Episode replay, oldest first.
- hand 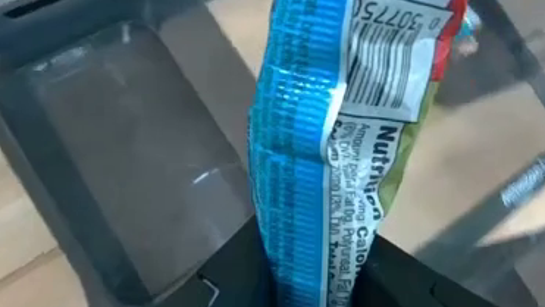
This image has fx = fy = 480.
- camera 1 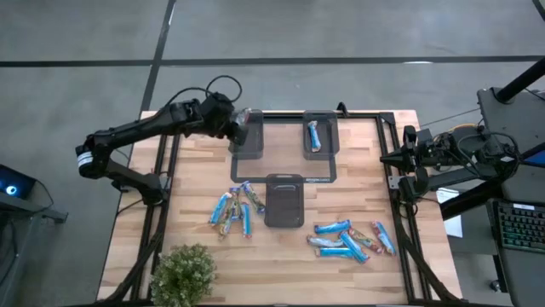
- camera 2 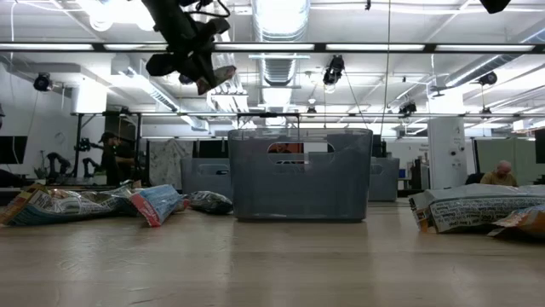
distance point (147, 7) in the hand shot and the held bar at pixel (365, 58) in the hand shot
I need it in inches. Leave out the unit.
11.1

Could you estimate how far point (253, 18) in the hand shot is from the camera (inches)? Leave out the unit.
14.7

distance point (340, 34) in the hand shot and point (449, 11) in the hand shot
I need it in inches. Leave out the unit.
0.7

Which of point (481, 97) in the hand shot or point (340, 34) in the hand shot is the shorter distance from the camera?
point (340, 34) in the hand shot

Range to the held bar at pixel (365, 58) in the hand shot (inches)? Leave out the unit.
2.6

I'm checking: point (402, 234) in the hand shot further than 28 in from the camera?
no

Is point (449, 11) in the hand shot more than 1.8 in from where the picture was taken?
yes

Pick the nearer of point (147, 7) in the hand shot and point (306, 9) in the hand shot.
point (306, 9) in the hand shot

